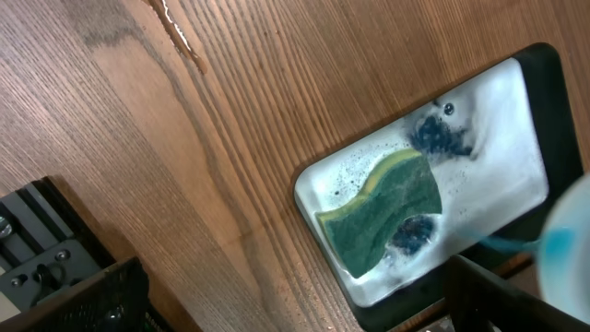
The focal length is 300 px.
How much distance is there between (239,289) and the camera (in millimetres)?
292

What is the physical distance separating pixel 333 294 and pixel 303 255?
57 millimetres

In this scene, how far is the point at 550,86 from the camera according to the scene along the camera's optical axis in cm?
29.4

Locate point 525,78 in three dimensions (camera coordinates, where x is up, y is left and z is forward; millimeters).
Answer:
(88, -231, 297)

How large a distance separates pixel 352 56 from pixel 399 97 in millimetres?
60

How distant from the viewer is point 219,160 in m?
0.27

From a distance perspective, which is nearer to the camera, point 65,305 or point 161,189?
point 65,305

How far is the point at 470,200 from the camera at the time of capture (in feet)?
1.03

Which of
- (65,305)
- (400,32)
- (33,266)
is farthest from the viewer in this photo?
(400,32)

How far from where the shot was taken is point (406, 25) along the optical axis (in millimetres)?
273

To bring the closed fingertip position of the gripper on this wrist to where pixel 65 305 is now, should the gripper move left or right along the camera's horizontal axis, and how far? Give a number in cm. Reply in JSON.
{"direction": "left", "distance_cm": 4.9}

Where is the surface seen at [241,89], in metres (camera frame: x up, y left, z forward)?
(0.066, 0.047, 0.257)

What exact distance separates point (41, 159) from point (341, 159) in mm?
251

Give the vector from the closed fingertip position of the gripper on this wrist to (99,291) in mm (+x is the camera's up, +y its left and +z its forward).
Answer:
(3, 48, -22)

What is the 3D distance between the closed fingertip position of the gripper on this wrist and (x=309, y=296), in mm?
235

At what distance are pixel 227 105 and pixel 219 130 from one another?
2.2 cm

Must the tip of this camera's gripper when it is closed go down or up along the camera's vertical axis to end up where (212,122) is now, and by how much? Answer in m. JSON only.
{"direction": "up", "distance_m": 0.072}

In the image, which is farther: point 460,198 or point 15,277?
point 460,198

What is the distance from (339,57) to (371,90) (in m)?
0.04

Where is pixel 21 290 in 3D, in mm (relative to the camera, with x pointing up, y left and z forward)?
(-96, 213, 231)

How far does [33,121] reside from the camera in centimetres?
23.3

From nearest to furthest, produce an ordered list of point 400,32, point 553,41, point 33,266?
point 33,266
point 400,32
point 553,41

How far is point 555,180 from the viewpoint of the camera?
1.042 feet

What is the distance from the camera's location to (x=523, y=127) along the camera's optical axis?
12.16 inches

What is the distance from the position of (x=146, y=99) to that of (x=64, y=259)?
141 mm

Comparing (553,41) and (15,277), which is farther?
(553,41)

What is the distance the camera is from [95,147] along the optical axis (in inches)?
9.63
